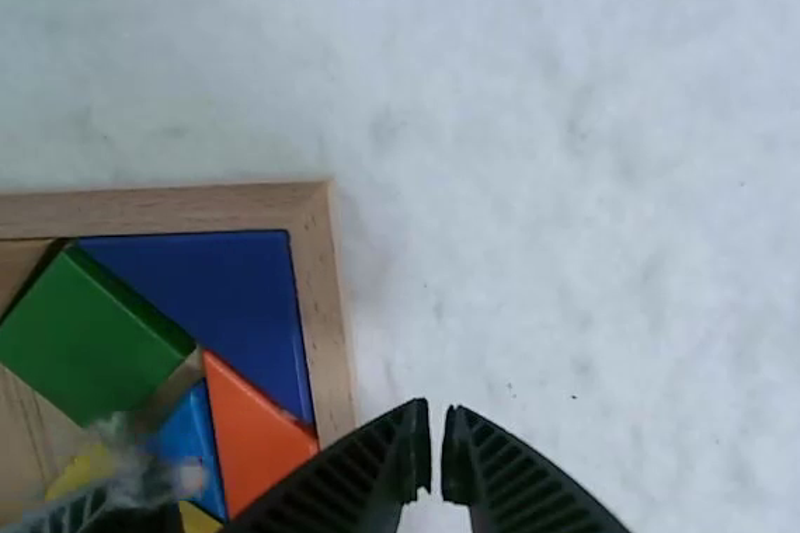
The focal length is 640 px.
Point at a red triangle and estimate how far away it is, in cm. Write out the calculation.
Location: (263, 443)
Endpoints: (215, 435), (295, 420)
Size in the image = √((295 − 215)² + (435 − 420)²) = 81 px
True size ≈ 2.1 cm
Distance = focal length × true size / size in the image = 640 × 2.1 / 81 = 16.6 cm
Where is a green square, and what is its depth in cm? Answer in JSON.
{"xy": [82, 338], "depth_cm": 14.9}
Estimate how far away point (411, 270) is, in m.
0.14
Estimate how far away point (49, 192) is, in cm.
14.3
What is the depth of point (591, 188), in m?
0.13
